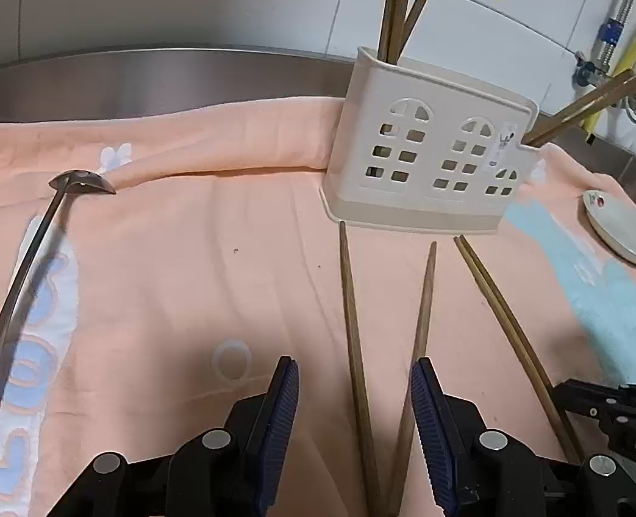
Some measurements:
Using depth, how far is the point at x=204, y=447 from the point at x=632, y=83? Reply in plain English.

The segment joining the point at x=204, y=447 and the point at x=632, y=83 has a length of 35.3 centimeters.

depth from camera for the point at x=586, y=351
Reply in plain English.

The point at x=586, y=351 sits 26.0 centimeters from the camera.

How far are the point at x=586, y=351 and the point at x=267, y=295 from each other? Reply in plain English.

A string stretched from the point at x=586, y=351 to the point at x=267, y=295 would measure 27.2 centimeters.

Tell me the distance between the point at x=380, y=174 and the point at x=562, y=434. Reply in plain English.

The vector from the point at x=380, y=174 to the point at x=562, y=434 has a length of 24.2 centimeters.

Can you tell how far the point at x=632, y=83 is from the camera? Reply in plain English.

As far as I can tell, the point at x=632, y=83 is 19.7 centimeters from the camera.

